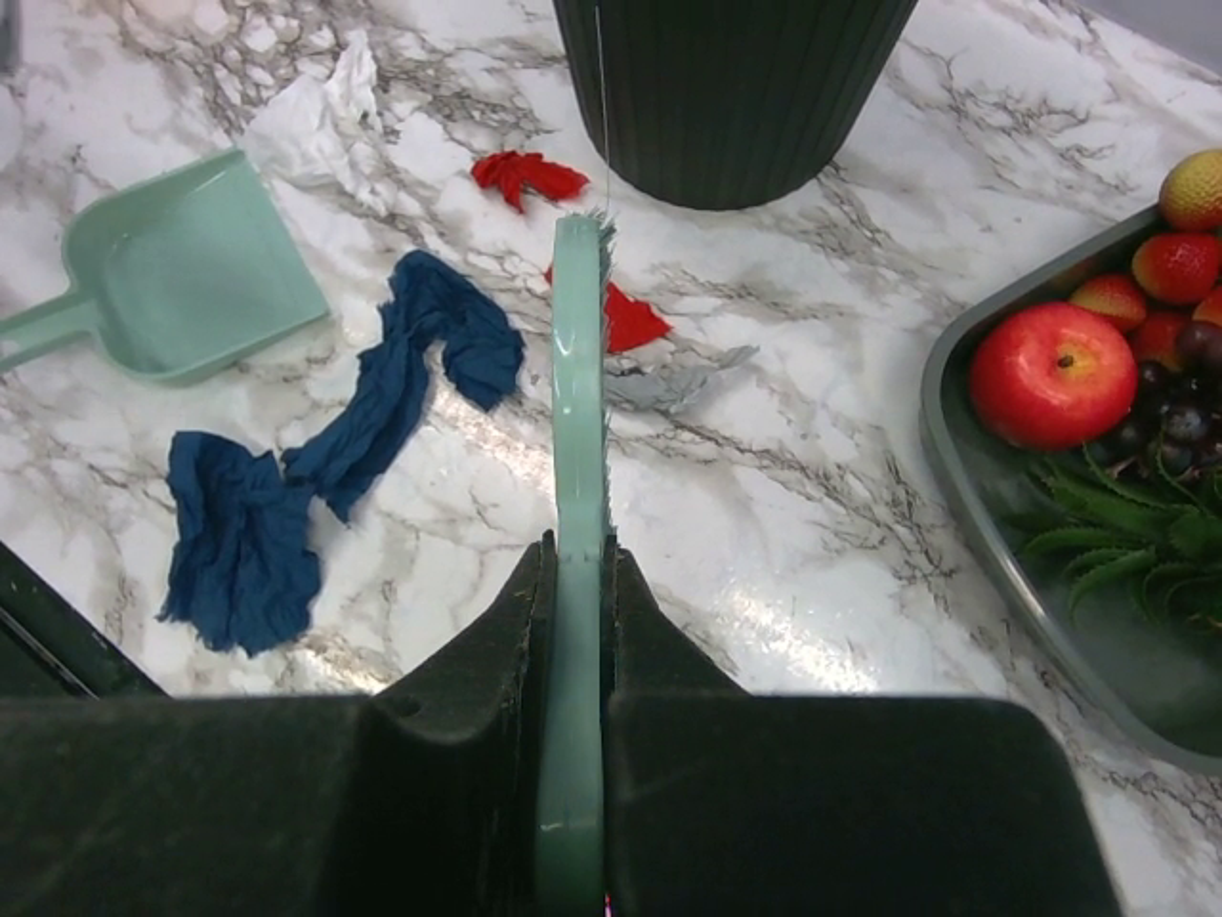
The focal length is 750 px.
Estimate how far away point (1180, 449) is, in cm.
37.4
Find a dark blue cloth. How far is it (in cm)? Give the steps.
Location: (243, 568)
Endpoints: (166, 618), (462, 278)
Apparent size = √((462 − 166)² + (618 − 278)²) = 451 px
Physical size ≈ 25.8 cm
Depth = focal length × physical size ÷ apparent size = 750 × 25.8 ÷ 451 = 42.9 cm
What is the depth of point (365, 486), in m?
0.442
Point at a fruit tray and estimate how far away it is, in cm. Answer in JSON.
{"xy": [1152, 673], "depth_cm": 39.5}
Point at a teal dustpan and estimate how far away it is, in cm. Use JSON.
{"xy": [188, 276], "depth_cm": 48.5}
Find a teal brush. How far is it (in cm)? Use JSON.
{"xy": [575, 425], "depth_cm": 14.8}
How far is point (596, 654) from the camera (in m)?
0.094
